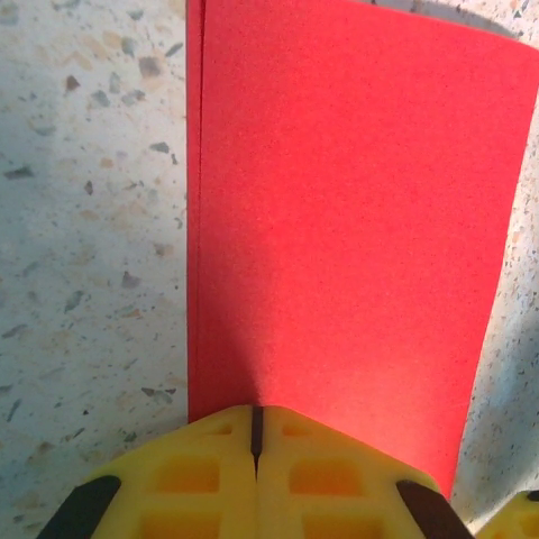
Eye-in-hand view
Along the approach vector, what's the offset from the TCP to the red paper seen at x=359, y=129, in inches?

Approximately 1.0 in.

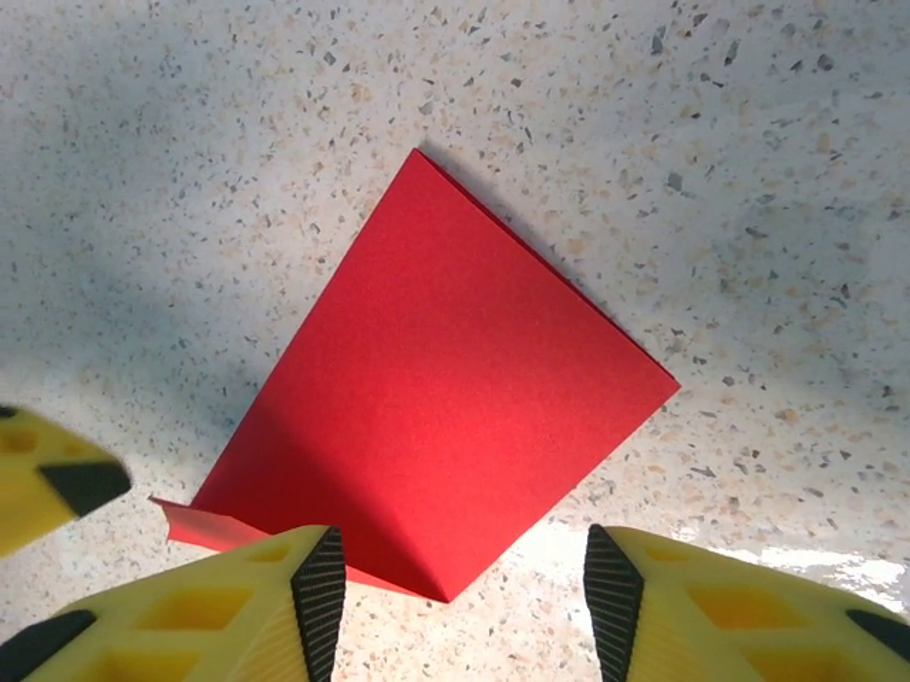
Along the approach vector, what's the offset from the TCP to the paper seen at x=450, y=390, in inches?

Approximately 2.8 in.

